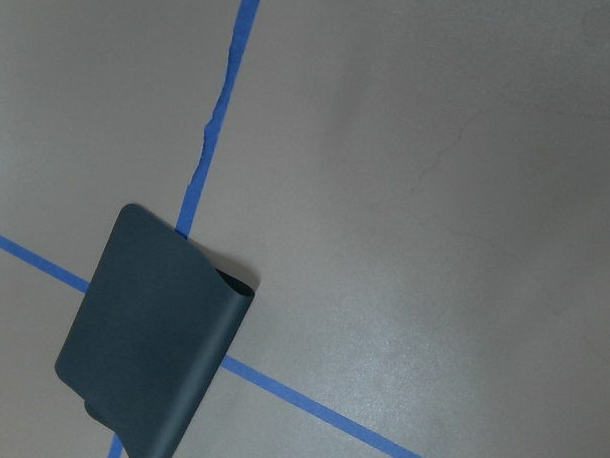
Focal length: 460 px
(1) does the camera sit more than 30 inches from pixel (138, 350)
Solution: no
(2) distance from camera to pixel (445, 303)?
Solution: 10.1 inches
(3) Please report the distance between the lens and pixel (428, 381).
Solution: 10.7 inches
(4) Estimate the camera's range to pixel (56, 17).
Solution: 11.0 inches
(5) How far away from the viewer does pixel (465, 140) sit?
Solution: 9.2 inches
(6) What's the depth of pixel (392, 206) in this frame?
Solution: 9.9 inches
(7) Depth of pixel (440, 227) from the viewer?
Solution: 9.7 inches
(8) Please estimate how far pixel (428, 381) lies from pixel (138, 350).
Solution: 7.4 inches
